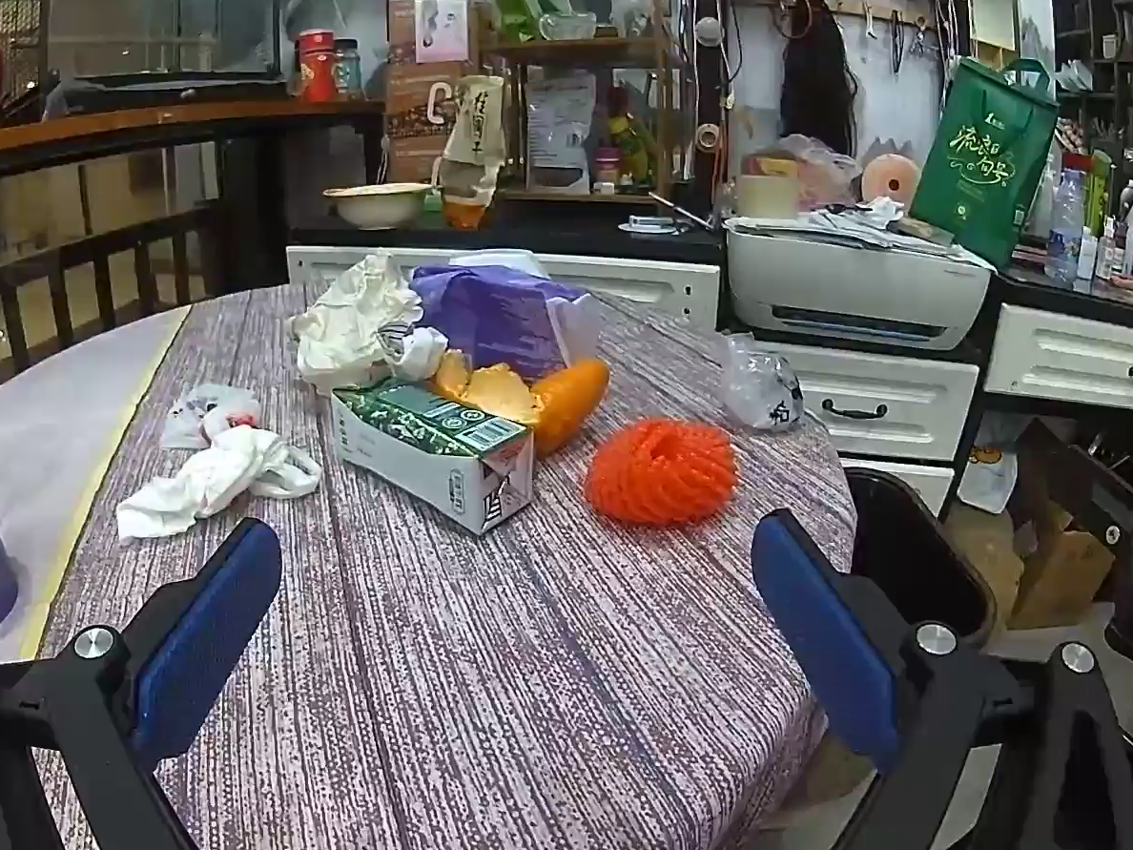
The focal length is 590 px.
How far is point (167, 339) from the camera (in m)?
0.584
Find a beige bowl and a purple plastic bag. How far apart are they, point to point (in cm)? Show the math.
Beige bowl: pixel (390, 204), depth ≈ 98.3 cm
Purple plastic bag: pixel (491, 312), depth ≈ 39.1 cm
Offset in the image plane ≈ 30.8 cm
Depth offset = 98.3 − 39.1 = 59.2 cm
Distance = √(offset in the image plane² + depth offset²) = √(30.8² + 59.2²) = 66.7 cm
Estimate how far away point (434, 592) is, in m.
0.247
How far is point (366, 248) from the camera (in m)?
1.012
